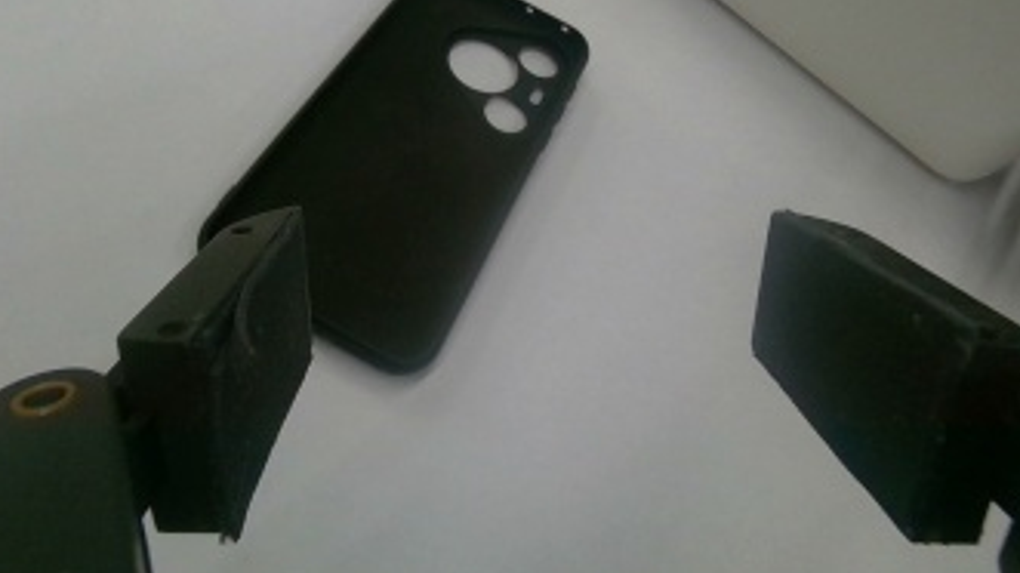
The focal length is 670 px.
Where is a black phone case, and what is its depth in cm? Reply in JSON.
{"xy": [399, 174], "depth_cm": 22.9}
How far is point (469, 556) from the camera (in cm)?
17.9
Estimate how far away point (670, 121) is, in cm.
28.6
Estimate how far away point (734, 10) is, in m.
0.330
